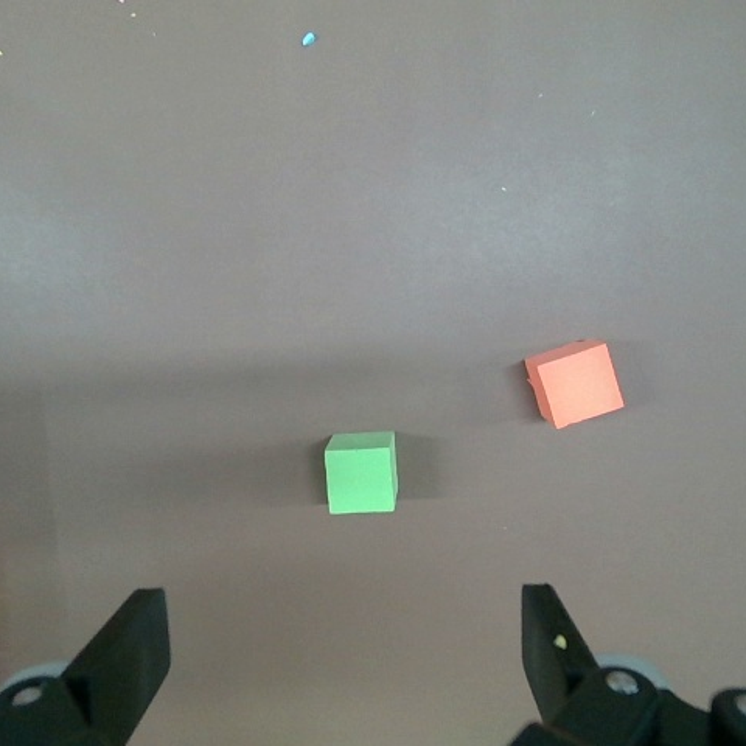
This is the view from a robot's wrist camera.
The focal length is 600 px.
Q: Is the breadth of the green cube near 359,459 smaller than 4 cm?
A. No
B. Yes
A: A
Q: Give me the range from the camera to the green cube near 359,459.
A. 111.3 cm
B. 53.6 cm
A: B
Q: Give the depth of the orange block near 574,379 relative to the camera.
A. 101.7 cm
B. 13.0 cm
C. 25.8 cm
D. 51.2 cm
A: D
